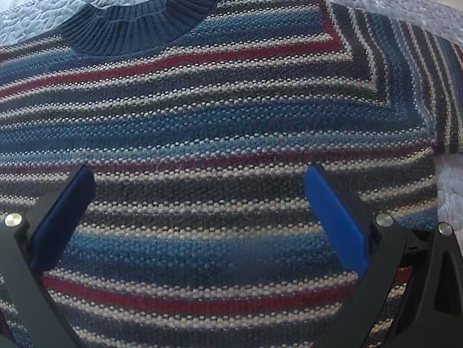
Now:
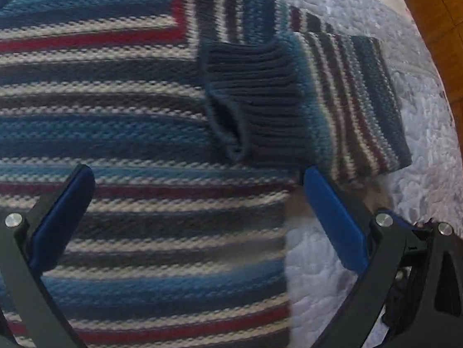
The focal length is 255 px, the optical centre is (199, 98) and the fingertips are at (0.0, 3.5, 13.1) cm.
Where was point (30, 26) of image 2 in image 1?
[221, 44]
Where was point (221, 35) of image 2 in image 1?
[364, 44]
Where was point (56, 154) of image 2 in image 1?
[266, 130]
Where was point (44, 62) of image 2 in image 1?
[241, 67]
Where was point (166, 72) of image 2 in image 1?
[335, 69]
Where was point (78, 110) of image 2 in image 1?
[278, 99]
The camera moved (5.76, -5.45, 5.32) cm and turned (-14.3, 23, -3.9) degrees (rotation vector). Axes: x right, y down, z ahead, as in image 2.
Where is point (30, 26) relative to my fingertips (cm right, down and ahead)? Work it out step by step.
Match in image 1: (221, 44)
Lens distortion: too large to triangulate
Estimated depth ≈ 14.4 cm
Right of the camera ≈ -11.8 cm
Down from the camera ≈ -5.0 cm
From the fingertips = (right, down, depth) − fingertips = (-11.8, -5.0, 14.4) − (0.0, 3.5, 13.1) = (-11.8, -8.5, 1.3) cm
Would closing now pinch that exact spot? no
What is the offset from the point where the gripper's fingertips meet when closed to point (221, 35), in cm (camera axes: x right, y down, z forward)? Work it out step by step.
Match in image 1: (364, 44)
Lens distortion: too large to triangulate
Estimated depth ≈ 18.3 cm
Right of the camera = (x − centre x) × depth / focal length = (221 − 199) × 18.3 / 255 = 1.6 cm
Down from the camera = (y − centre y) × depth / focal length = (35 − 98) × 18.3 / 255 = -4.5 cm
From the fingertips = (right, down, depth) − fingertips = (1.6, -4.5, 18.3) − (0.0, 3.5, 13.1) = (1.6, -8.0, 5.2) cm
Would closing now pinch that exact spot? no
